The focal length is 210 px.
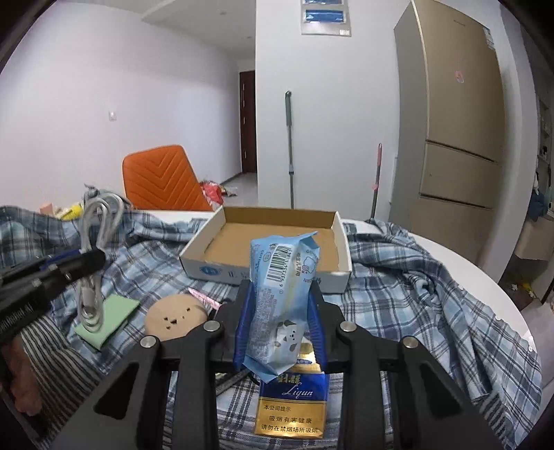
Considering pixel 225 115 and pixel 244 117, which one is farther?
pixel 244 117

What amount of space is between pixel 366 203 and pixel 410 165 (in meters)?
0.482

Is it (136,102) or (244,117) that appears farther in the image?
(244,117)

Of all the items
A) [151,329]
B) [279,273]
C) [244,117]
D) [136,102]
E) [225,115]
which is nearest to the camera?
[279,273]

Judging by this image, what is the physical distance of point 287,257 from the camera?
4.16 inches

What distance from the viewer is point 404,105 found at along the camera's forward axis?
910mm

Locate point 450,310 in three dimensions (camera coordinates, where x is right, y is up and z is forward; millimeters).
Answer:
(221, -100, 186)

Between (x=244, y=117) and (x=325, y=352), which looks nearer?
(x=325, y=352)

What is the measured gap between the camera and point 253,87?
133.99 inches

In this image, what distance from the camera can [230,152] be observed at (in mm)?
3706

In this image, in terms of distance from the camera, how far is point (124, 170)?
0.735 meters

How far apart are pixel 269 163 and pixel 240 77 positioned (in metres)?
3.286

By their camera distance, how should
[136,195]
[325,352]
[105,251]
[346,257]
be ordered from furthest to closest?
1. [136,195]
2. [105,251]
3. [346,257]
4. [325,352]

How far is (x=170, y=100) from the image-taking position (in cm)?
193.6

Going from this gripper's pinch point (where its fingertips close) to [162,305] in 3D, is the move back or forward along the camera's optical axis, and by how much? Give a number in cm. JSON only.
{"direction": "forward", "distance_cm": 10.2}

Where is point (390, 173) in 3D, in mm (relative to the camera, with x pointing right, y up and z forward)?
(767, 385, 1236)

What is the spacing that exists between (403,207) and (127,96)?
7.942 feet

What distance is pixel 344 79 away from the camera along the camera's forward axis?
104.2cm

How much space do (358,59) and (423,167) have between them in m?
0.844

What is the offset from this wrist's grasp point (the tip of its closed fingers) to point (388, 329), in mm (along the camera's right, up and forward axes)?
(136, -82, 83)

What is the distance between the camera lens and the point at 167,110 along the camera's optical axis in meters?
1.943

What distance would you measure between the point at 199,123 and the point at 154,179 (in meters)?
2.264

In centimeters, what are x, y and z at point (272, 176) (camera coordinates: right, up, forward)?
(-2.2, 38.5, 145.3)

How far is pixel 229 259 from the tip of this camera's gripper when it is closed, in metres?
0.230

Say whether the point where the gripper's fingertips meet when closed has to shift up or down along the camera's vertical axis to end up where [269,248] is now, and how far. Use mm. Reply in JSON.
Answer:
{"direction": "up", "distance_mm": 28}

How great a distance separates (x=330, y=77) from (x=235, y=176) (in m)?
3.173

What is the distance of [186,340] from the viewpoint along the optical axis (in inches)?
2.63
